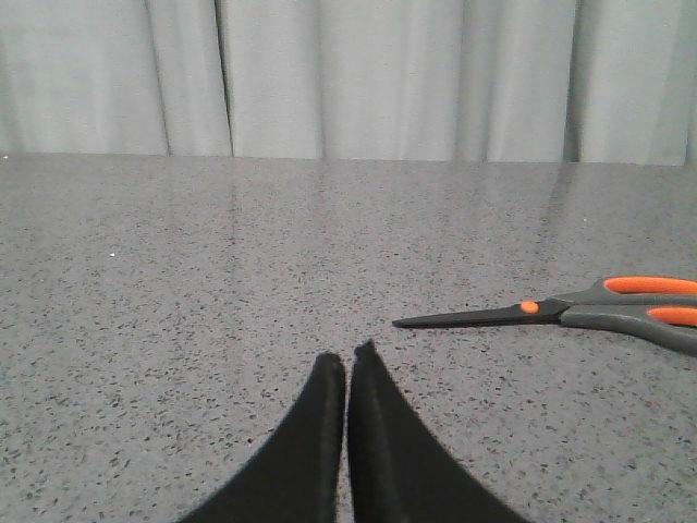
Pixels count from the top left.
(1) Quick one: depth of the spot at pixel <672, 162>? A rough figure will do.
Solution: 67 cm
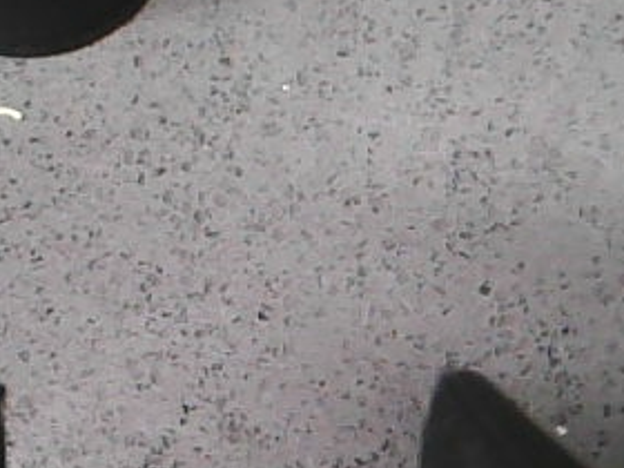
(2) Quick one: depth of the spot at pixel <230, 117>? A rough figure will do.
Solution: 29 cm
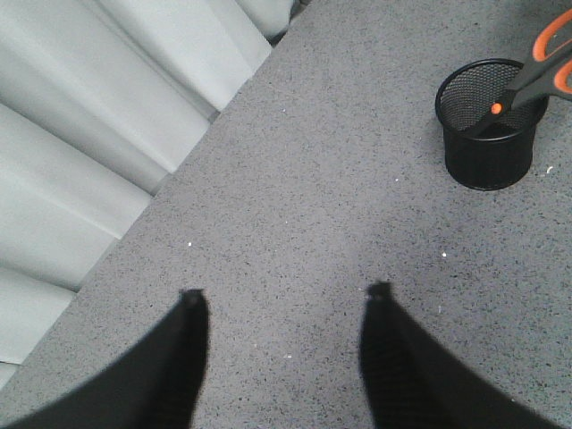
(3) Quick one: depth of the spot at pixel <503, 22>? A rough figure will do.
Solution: 53 cm
